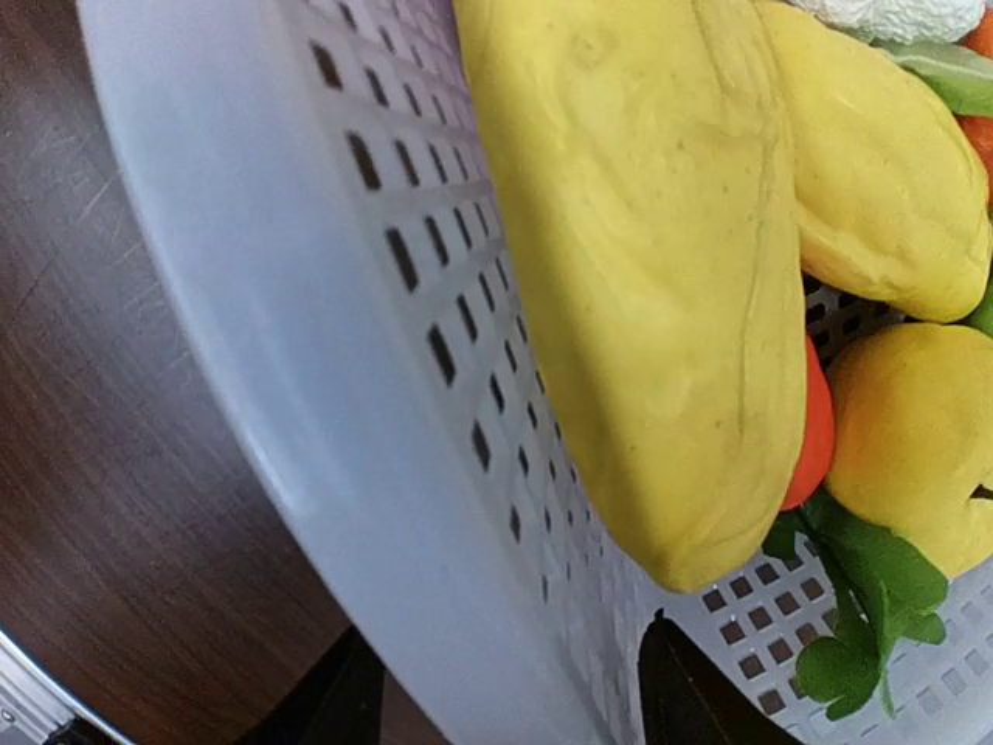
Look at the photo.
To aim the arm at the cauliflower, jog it 99 mm to the right and 133 mm up.
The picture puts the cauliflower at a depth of 85 mm.
